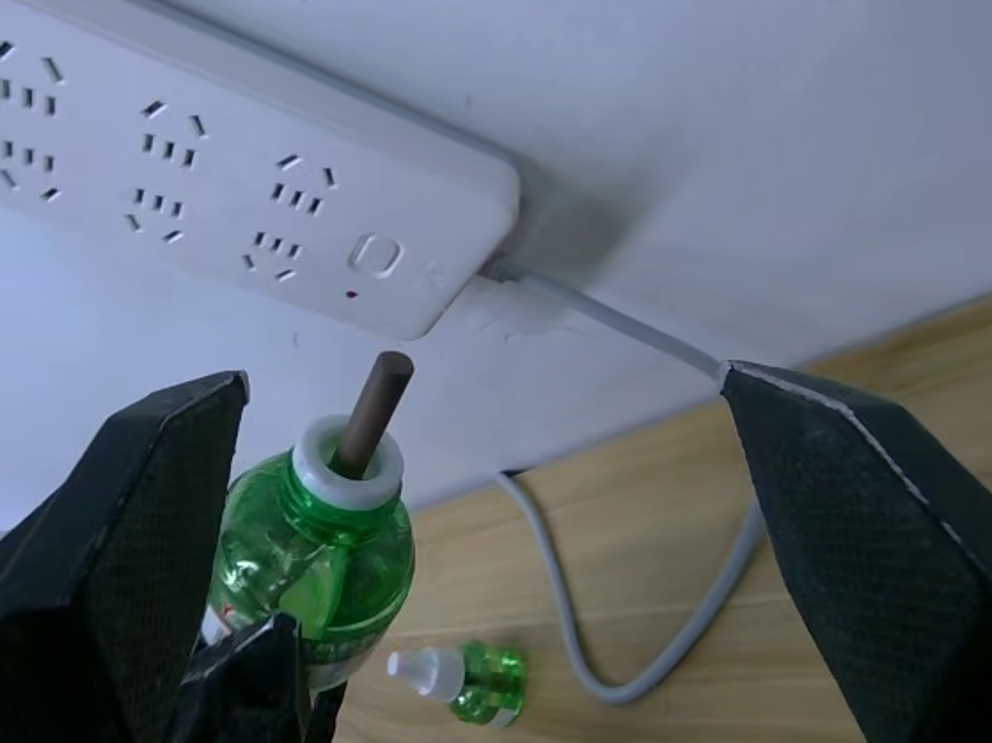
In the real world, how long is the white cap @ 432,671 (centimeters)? approx. 4.4cm
